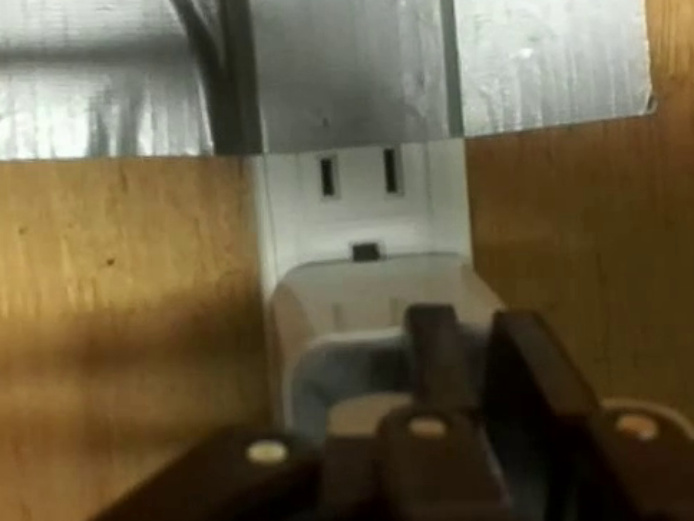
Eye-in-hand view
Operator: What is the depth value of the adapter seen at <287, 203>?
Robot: approximately 21.8 cm
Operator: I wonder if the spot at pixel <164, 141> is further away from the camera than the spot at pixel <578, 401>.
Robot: yes
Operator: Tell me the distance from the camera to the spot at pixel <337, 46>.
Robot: approximately 21.6 cm
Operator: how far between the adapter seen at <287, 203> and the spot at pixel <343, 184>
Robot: approximately 1.2 cm
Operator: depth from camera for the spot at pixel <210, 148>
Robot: approximately 24.3 cm
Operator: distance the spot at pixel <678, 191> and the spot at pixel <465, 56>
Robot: approximately 6.0 cm
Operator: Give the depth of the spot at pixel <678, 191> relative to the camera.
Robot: approximately 25.4 cm
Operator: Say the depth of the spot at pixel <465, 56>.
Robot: approximately 24.7 cm
